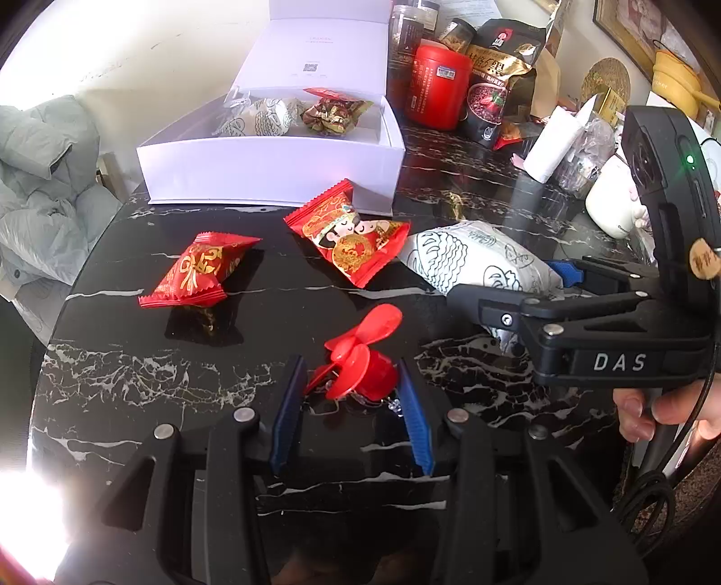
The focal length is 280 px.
The Euclidean distance from the black-and-gold food pouch at x=500, y=85 to the cartoon bridal couple at x=351, y=239 measures 44.2 centimetres.
Depth-wise, of the red canister at x=437, y=85 and the cartoon bridal couple at x=351, y=239, the nearer is the cartoon bridal couple.
Comparing how far the small red toy fan at x=360, y=355 and the open white gift box at x=270, y=165 are from the camera, the nearer is the small red toy fan.
The black-and-gold food pouch at x=500, y=85 lies at roughly 32.9 centimetres from the camera.
The actual distance between the red canister at x=437, y=85 and the open white gift box at x=270, y=165 is close to 35.5 centimetres.
